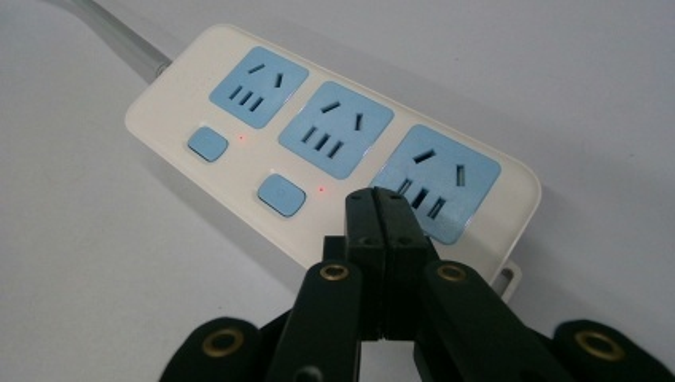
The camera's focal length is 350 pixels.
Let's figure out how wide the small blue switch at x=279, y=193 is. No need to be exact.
Roughly 1 centimeter.

